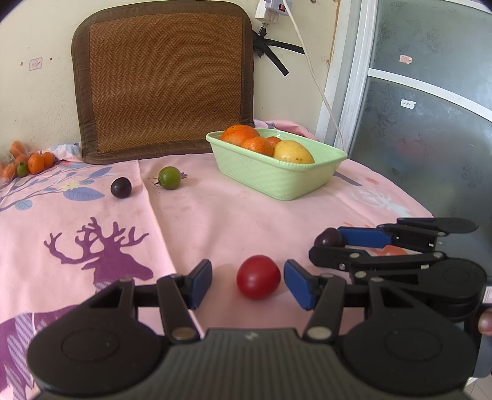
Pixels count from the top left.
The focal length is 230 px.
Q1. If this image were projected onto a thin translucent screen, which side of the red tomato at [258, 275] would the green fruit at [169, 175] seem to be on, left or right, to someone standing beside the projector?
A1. left

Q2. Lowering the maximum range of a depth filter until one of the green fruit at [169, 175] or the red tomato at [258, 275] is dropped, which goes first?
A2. the green fruit

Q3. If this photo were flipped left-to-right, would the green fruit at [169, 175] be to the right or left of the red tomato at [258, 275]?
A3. right

